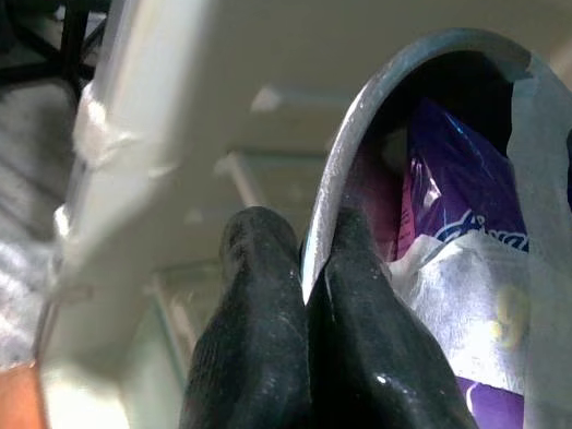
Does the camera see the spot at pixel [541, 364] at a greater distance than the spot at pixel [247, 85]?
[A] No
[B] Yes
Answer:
A
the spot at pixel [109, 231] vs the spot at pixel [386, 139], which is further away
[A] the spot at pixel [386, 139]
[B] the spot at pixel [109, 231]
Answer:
B
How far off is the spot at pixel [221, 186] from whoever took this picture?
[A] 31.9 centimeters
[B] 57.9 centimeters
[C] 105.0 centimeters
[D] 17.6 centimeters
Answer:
A
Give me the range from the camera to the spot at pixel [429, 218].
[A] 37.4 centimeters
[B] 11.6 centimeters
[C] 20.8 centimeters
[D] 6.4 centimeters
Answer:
B
